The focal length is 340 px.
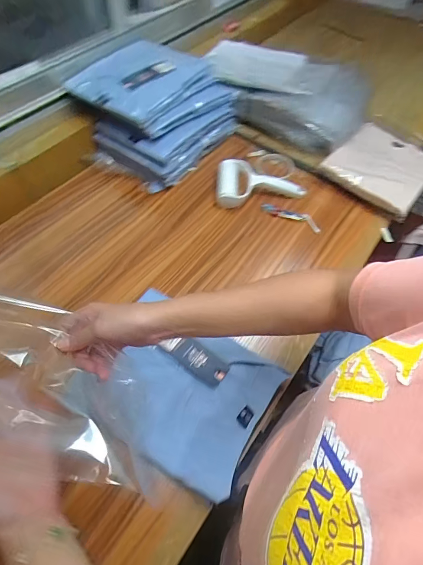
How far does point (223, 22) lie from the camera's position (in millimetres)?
1023

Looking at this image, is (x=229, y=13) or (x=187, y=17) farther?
(x=229, y=13)

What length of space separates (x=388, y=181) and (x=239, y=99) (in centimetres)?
39.2

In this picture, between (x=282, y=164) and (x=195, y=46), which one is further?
(x=195, y=46)

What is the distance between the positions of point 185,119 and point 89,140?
0.213 metres

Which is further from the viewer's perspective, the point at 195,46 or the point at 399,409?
the point at 195,46

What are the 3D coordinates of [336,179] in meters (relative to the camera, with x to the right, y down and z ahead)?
(0.276, -0.228, 0.760)

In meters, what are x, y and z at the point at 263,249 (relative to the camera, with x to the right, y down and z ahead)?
(0.105, -0.067, 0.696)

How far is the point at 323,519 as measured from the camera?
19.7 centimetres

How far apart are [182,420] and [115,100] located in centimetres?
62.0

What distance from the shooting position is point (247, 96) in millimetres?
820

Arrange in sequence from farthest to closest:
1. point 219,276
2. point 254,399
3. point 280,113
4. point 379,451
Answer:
point 280,113
point 219,276
point 254,399
point 379,451

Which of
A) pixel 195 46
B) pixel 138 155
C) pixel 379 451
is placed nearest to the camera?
pixel 379 451

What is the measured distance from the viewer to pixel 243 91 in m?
0.816

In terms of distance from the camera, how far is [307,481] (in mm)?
225

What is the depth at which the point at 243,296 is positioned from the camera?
0.384 m

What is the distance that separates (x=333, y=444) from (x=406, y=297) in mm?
143

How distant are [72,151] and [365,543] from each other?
2.571ft

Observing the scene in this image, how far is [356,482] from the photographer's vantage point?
0.204 m

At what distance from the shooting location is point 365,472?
205 mm

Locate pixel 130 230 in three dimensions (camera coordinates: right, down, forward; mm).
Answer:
(-162, -104, 686)

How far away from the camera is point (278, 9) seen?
1194 mm

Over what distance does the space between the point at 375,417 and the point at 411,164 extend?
0.793m
